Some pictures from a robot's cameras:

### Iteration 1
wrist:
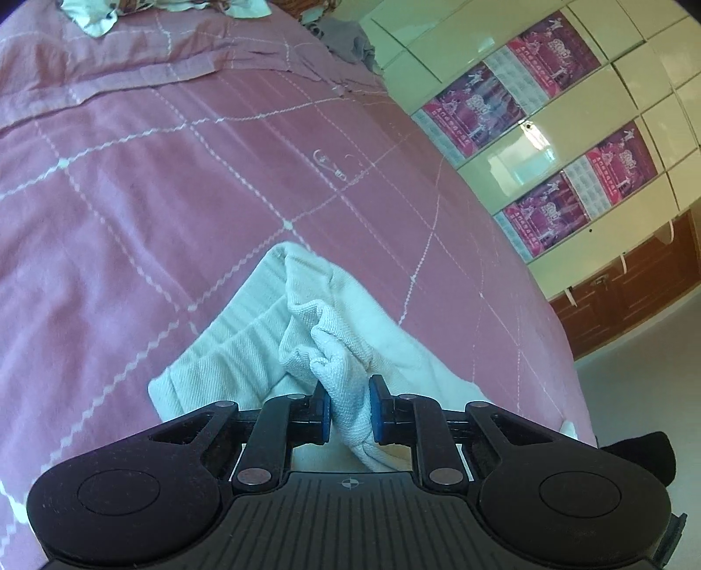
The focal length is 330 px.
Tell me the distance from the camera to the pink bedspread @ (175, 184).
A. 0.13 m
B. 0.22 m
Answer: B.
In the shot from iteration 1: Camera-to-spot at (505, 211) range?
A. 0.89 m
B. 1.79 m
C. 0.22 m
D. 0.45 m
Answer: B.

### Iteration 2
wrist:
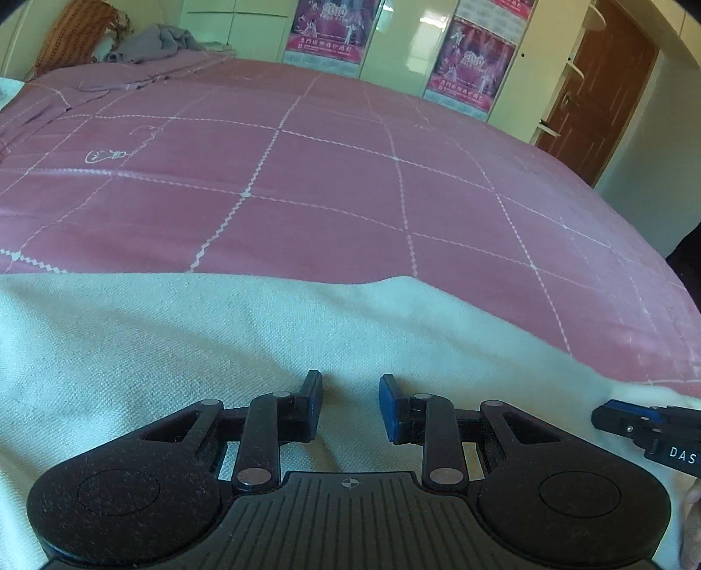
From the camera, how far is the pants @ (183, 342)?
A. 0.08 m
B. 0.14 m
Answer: B.
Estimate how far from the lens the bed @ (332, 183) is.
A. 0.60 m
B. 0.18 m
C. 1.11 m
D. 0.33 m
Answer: D.

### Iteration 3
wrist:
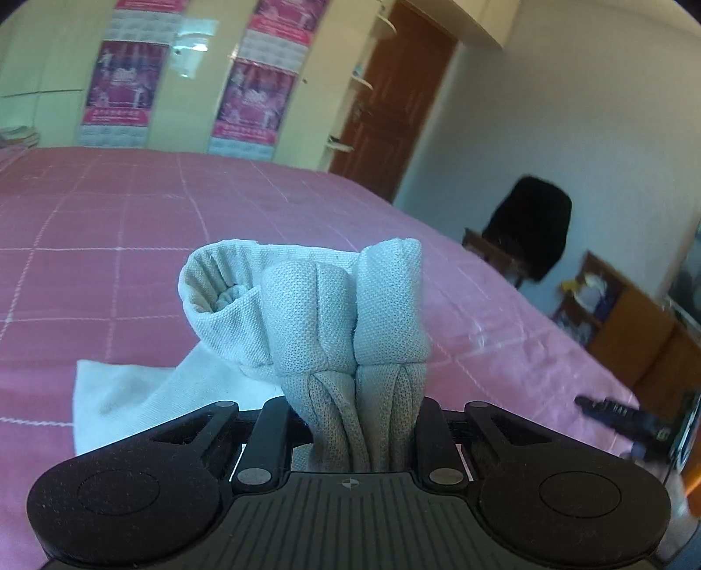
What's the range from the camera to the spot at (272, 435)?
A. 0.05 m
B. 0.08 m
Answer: B.
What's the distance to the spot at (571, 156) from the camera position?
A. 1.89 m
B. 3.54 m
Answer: A.
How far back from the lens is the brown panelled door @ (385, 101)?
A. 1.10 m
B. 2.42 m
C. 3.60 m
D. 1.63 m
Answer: B.
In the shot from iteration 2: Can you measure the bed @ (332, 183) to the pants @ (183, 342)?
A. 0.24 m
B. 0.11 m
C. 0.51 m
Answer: A.
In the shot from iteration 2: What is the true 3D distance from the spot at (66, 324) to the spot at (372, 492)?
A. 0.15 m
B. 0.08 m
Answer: A.
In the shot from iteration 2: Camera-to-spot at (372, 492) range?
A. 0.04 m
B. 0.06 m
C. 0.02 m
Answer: B.
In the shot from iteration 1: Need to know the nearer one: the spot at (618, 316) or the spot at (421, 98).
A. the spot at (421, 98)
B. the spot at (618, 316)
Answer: A.
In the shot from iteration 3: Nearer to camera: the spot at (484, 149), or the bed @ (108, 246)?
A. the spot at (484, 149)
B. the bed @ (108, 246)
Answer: B.
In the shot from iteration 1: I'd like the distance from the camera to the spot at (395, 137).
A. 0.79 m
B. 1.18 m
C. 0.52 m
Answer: A.
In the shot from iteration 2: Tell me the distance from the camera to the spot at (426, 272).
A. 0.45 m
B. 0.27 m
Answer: B.
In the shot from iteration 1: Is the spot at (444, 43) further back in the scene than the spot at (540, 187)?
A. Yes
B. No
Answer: B.
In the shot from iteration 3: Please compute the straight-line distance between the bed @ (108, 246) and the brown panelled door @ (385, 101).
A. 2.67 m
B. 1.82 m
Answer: A.
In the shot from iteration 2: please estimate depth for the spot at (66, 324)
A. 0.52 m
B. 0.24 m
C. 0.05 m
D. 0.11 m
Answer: D.
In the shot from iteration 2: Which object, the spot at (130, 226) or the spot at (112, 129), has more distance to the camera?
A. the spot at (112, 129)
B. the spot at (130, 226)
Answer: A.
